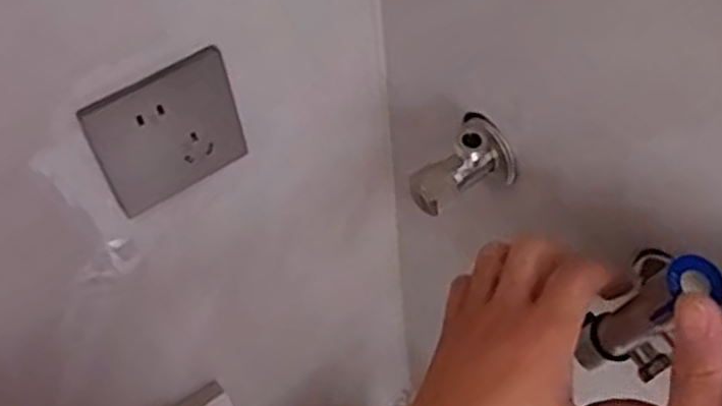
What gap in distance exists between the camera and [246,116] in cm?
53.5

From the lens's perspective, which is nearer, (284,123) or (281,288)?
(284,123)

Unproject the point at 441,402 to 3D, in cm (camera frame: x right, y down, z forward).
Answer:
(3.9, 9.8, 39.6)

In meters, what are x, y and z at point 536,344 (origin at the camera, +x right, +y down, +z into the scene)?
(0.084, 0.068, 0.385)

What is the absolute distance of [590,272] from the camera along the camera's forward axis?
403 millimetres

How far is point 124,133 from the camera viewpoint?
45.2cm

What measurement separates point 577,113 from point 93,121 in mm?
257

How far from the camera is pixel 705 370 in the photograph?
12.73 inches

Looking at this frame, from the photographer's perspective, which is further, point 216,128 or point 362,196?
point 362,196

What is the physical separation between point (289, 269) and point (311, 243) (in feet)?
0.086

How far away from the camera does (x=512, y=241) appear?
43.4 cm

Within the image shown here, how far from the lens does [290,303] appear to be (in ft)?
2.124

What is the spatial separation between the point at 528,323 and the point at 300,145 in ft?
0.785

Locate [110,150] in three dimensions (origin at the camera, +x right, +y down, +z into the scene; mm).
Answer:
(-139, -29, 453)

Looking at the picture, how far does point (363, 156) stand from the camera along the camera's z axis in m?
0.601

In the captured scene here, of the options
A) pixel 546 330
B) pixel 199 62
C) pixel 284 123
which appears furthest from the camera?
pixel 284 123

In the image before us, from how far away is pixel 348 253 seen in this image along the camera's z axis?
0.646 m

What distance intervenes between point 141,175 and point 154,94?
56 mm

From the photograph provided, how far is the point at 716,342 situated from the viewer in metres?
0.326

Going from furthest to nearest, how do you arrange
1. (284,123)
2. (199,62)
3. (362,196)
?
(362,196) > (284,123) > (199,62)

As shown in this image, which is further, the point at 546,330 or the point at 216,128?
the point at 216,128

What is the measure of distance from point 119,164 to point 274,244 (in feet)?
0.556

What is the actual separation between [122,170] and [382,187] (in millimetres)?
223
